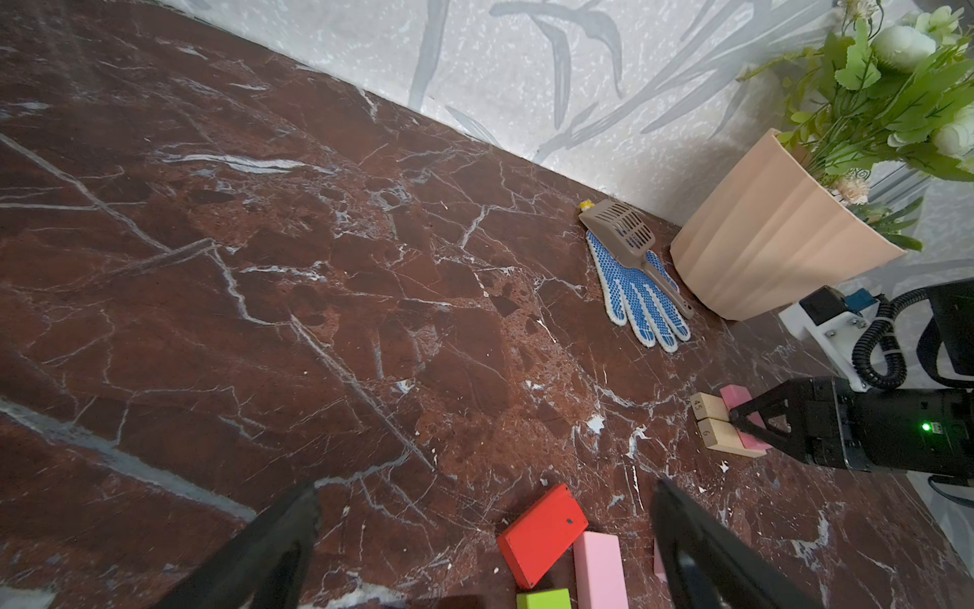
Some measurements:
Tell me the gap between the fingertips and the red block at (543, 534). Roughly is fine. Tell me briefly.
Answer: 16 cm away.
Is the pale pink block at (735, 394) to the gripper's left or to its right? Tell me briefly.
Answer: It's right for the pale pink block at (735, 394).
Sideways, where's the dotted work glove at (637, 301) compared to the fingertips? Roughly is fine. Tell me briefly.
Answer: Should be 20 cm right.
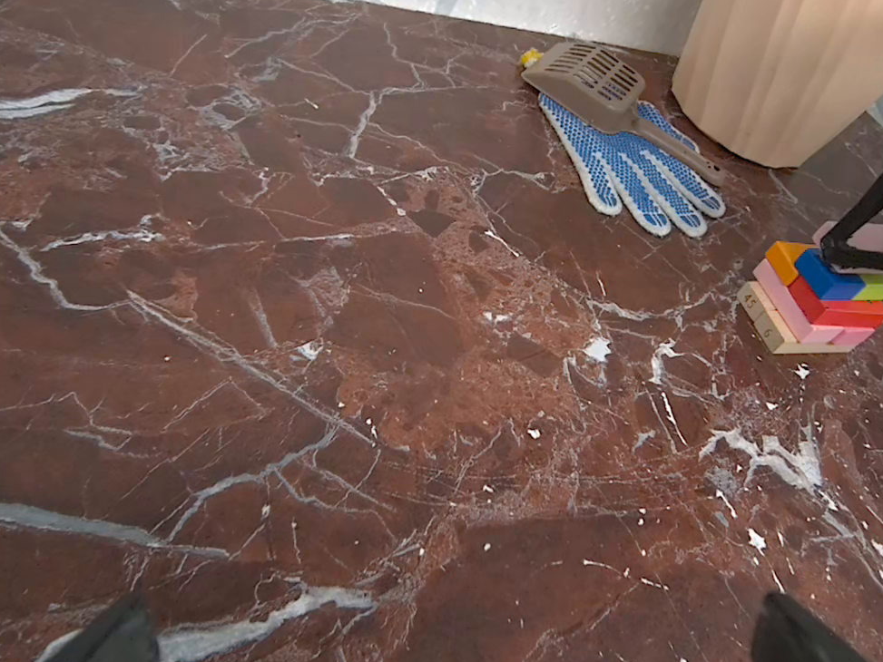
Tell me the gap between the fingertips and the pink block at (810, 335). Roughly is fine. Tell me briefly.
Answer: 39 cm away.
Is the blue block at (834, 287) to the gripper's left or to its right? Tell me briefly.
Answer: It's right for the blue block at (834, 287).
Sideways, where's the orange block at (786, 252) compared to the fingertips? Roughly is fine. Tell me briefly.
Answer: Should be 24 cm right.
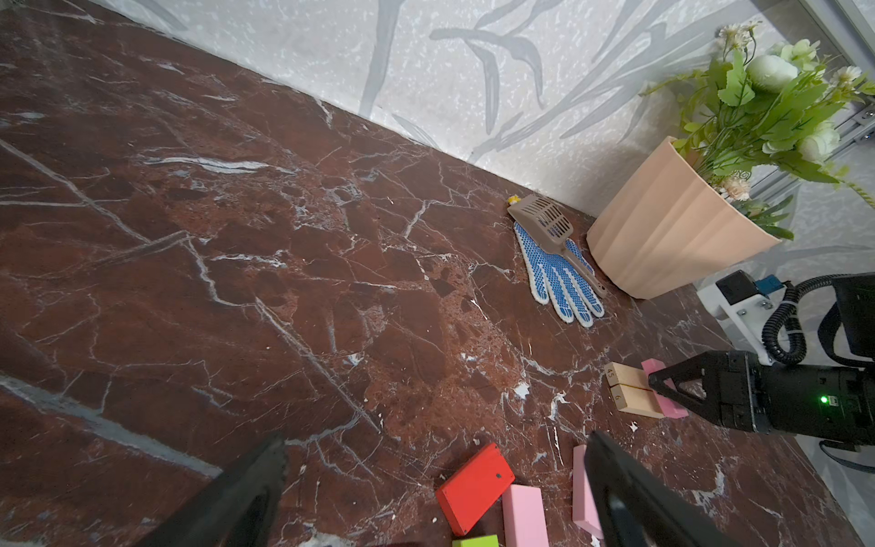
Tell me the gap between the fingertips and the pale pink block at (672, 411). Roughly is fine. Tell me briefly.
Answer: 41 cm away.
Is the red block at (484, 477) to the gripper's left or to its right? Tell me briefly.
Answer: It's right for the red block at (484, 477).
Sideways, where's the dotted work glove at (557, 283) compared to the fingertips? Roughly is fine. Tell me briefly.
Answer: Should be 18 cm right.
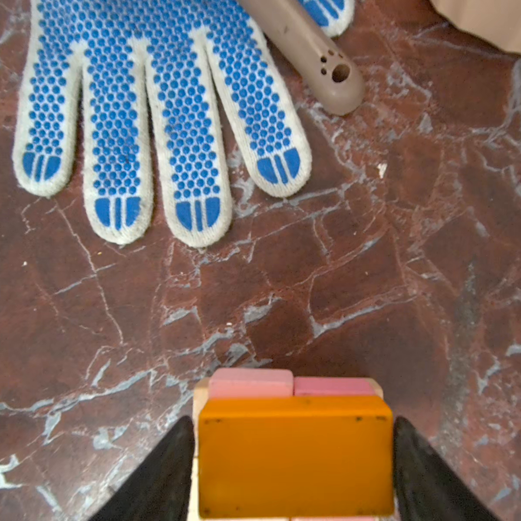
Tell me the gap between the fingertips and the dotted glove at (133, 51). Roughly is fine. Tell me briefly.
Answer: 16 cm away.
Is the pink block at (234, 382) to the gripper's left or to its right? Tell me briefly.
Answer: It's left for the pink block at (234, 382).
